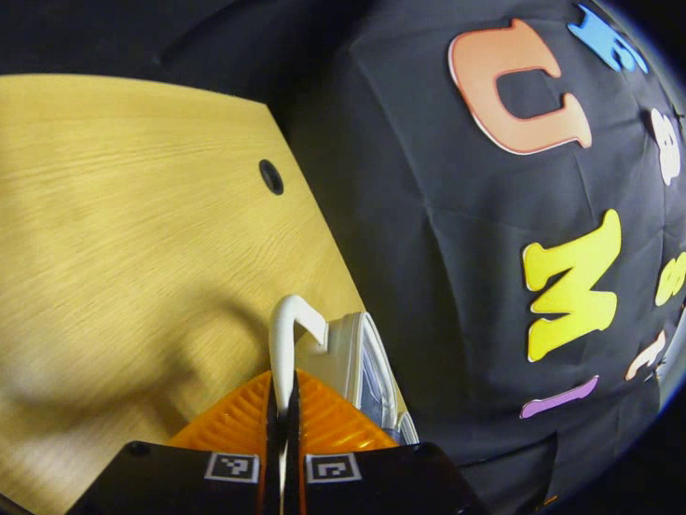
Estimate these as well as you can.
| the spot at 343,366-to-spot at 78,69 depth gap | 3 cm |
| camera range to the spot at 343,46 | 36 cm |
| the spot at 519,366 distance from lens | 59 cm |
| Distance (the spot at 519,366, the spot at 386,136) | 65 cm |
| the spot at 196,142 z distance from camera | 21 cm |
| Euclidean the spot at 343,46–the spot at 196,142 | 34 cm |
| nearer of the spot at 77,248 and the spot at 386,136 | The spot at 77,248 |
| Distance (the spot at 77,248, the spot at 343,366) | 18 cm |
